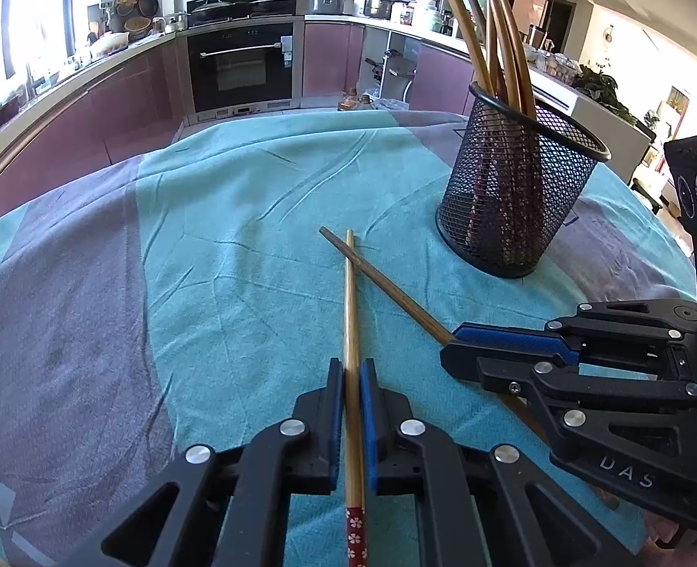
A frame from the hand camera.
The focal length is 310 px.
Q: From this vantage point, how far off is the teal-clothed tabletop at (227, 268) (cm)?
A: The depth is 15.0 centimeters.
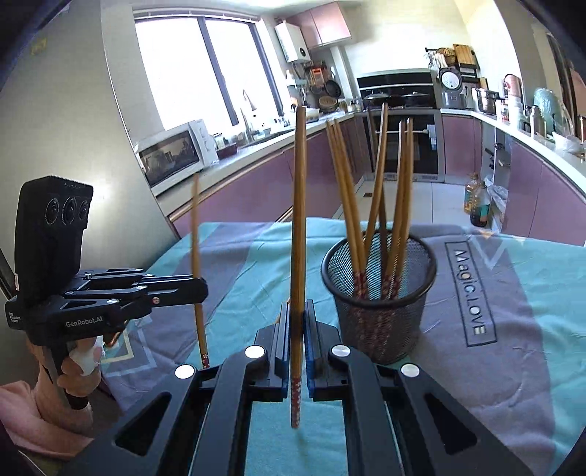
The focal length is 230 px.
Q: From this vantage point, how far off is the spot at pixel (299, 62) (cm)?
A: The depth is 183.7 centimeters.
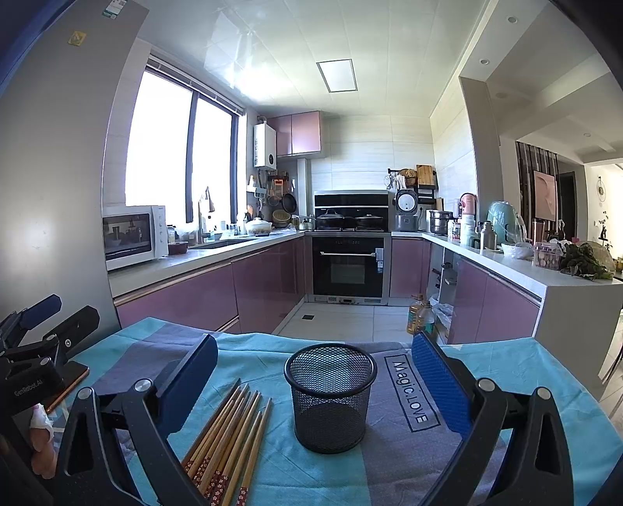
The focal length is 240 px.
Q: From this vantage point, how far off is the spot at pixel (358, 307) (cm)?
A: The depth is 242.0 centimeters.
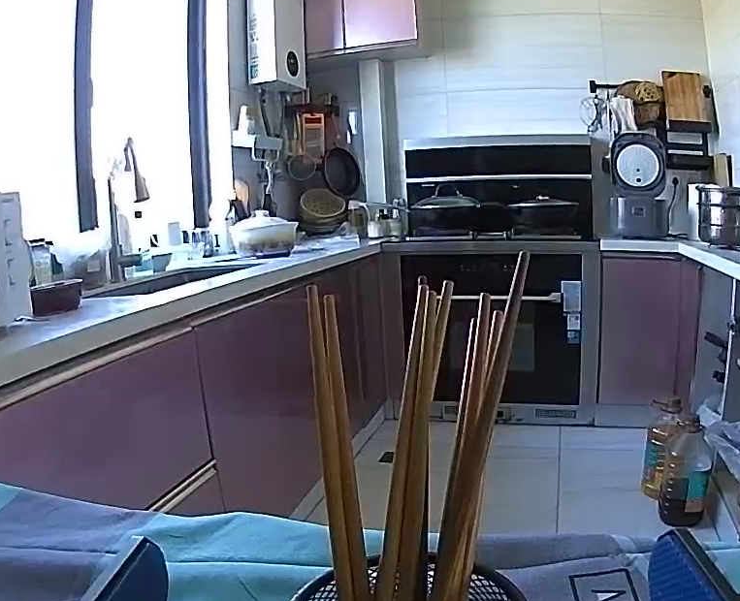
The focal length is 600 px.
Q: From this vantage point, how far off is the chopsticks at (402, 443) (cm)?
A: The depth is 22.1 centimeters.
